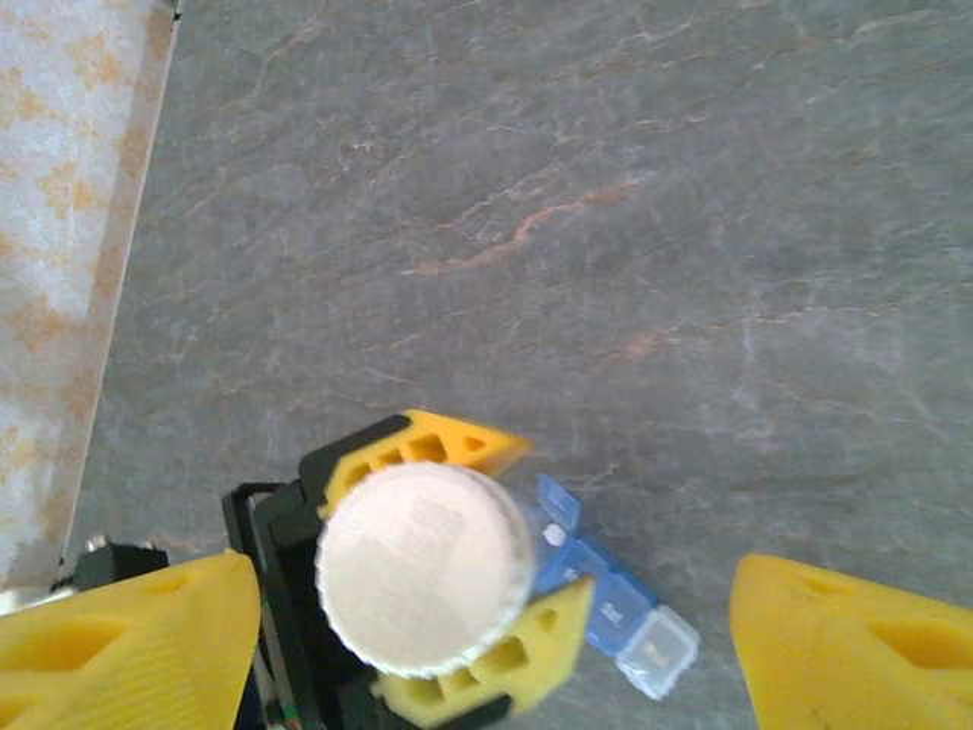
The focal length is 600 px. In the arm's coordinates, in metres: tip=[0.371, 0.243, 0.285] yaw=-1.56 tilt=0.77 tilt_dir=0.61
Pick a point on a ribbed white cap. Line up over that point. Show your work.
Ribbed white cap: at (423, 563)
Spot straight below the gripper: (728, 491)
Error right in the image ≈ -0.023 m
Error up in the image ≈ -0.001 m
Image right, in the arm's axes = (cos(yaw), sin(yaw)) = (cos(-1.56), sin(-1.56)) = (0.011, -1.000)
Image up, in the arm's axes = (-sin(yaw), cos(yaw)) = (1.000, 0.011)
Move = error right * image right + error up * image up = -0.023 * (0.011, -1.000) + (-0.001) * (1.000, 0.011) = (-0.001, 0.023) m
Target = tip + move = (0.371, 0.243) + (-0.001, 0.023) = (0.370, 0.266) m
Length of the move = sqrt((-0.001)^2 + 0.023^2) = 0.023 m
Lined up already (within 0.02 m)? 0.023 >= 0.02, so no
